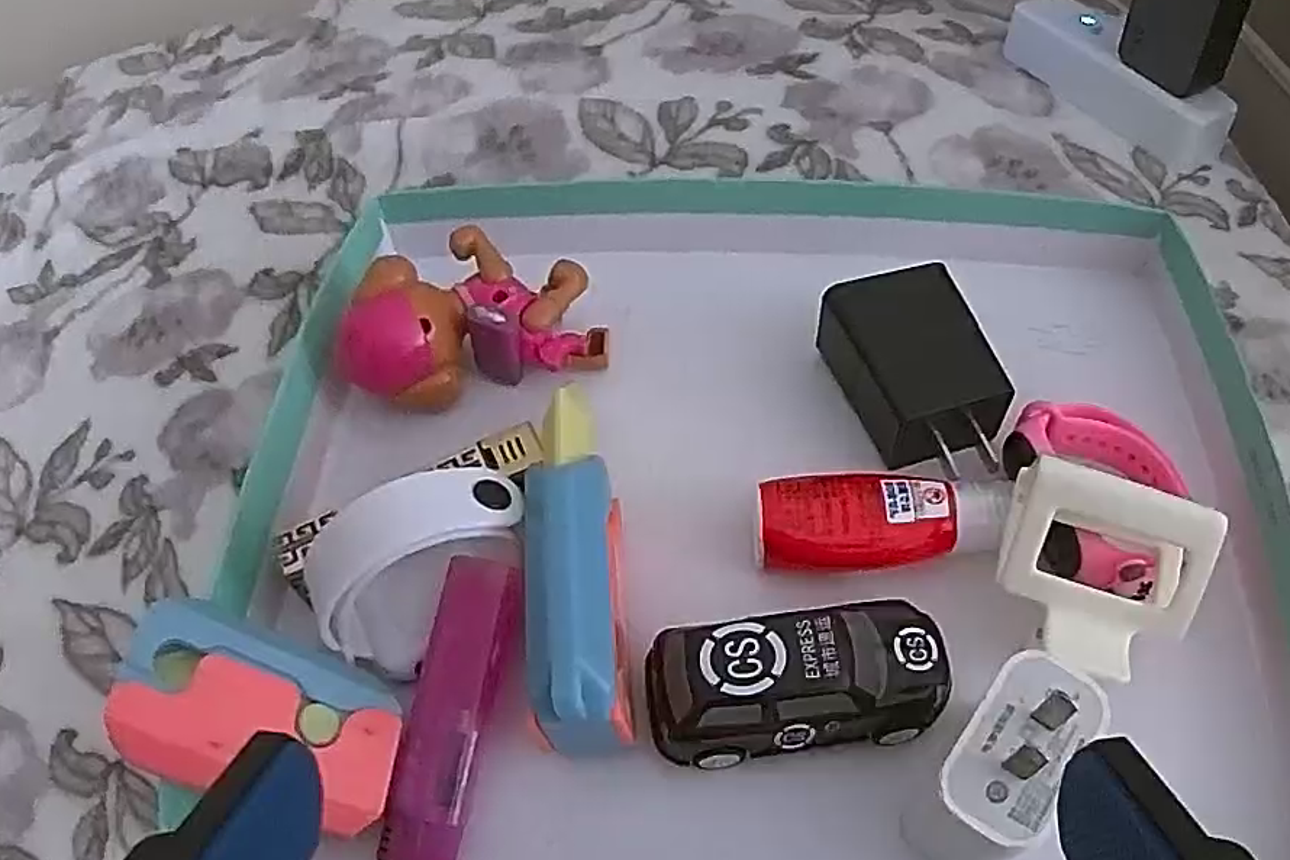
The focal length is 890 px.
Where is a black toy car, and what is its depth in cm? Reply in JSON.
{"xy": [864, 670], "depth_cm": 19.6}
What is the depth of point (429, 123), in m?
0.36
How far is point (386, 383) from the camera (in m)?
0.26
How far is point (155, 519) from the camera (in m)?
0.26
